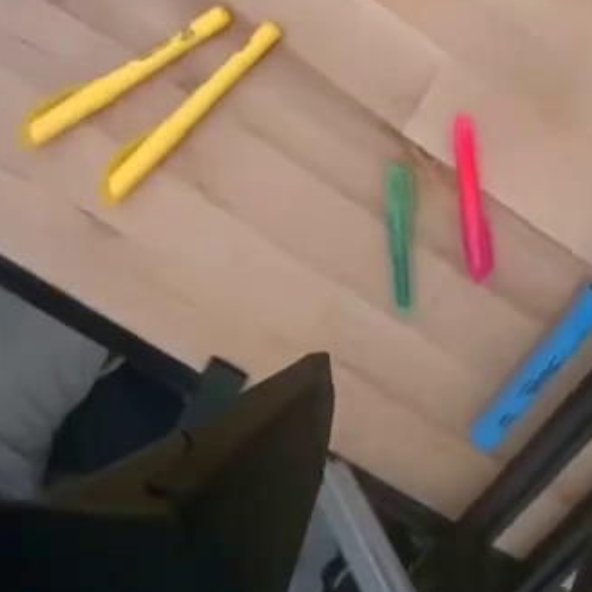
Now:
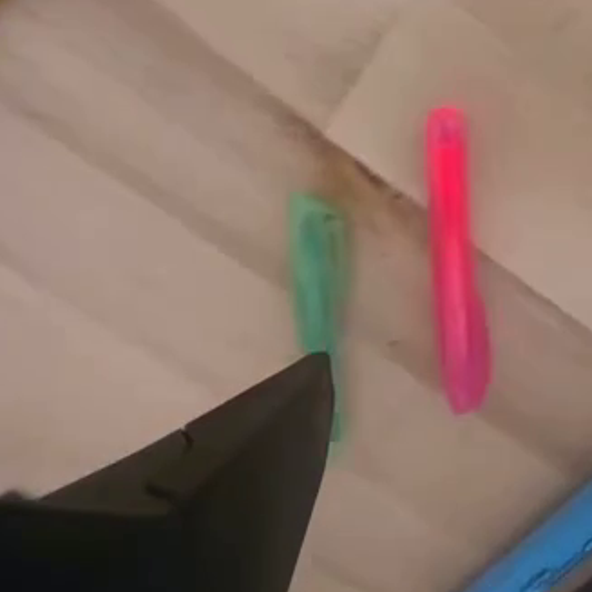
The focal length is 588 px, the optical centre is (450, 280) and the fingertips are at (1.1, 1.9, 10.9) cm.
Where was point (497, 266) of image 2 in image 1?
[494, 199]
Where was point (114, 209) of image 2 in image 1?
[292, 179]
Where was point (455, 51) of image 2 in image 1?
[466, 88]
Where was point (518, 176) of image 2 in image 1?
[502, 150]
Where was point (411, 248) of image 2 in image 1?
[447, 191]
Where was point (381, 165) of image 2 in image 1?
[431, 148]
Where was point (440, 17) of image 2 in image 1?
[458, 71]
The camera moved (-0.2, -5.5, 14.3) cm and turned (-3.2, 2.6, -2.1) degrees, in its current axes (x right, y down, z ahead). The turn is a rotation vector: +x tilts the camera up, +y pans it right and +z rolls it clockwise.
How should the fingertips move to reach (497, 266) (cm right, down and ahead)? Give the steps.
Match in image 1: (494, 199)
Lens distortion: small
Without the rotation = (494, 199) rotated by (3.2, -2.6, 2.1) degrees = (471, 167)
Parallax in y = 167 − 266 = -99 px
Pixels from centre = 167 − 280 = -113 px
Depth = (focal length × move down − pixels from centre × move ahead) ÷ parallax = (588 × (-5.5) − (-113) × 14.3) ÷ (-99) = (-3234 − (-1615.9)) ÷ (-99) = -1618.1 ÷ (-99) = 16.3 cm
Right of the camera = (x − centre x) × depth ÷ focal length = (497 − 450) × 16.3 ÷ 588 = 1.3 cm
Down from the camera = (y − centre y) × depth ÷ focal length = (266 − 280) × 16.3 ÷ 588 = -0.4 cm
Offset = (right, down, depth) − fingertips = (1.3, -0.4, 16.3) − (1.1, 1.9, 10.9) = (0.2, -2.3, 5.4) cm
Is that point where the fingertips would close? no
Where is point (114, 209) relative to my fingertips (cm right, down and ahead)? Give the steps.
Match in image 1: (292, 179)
Lens distortion: small
Without the rotation = (292, 179) rotated by (3.2, -2.6, 2.1) degrees = (266, 137)
Parallax in x = 266 − 114 = 152 px
Pixels from centre = 266 − 450 = -184 px
Depth = (focal length × move right − pixels from centre × move ahead) ÷ parallax = (588 × (-0.2) − (-184) × 14.3) ÷ 152 = (-117.6 − (-2631.2)) ÷ 152 = 2513.6 ÷ 152 = 16.5 cm
Right of the camera = (x − centre x) × depth ÷ focal length = (114 − 450) × 16.5 ÷ 588 = -9.4 cm
Down from the camera = (y − centre y) × depth ÷ focal length = (209 − 280) × 16.5 ÷ 588 = -2.0 cm
Offset = (right, down, depth) − fingertips = (-9.4, -2.0, 16.5) − (1.1, 1.9, 10.9) = (-10.5, -3.9, 5.6) cm
Is that point where the fingertips would close? no
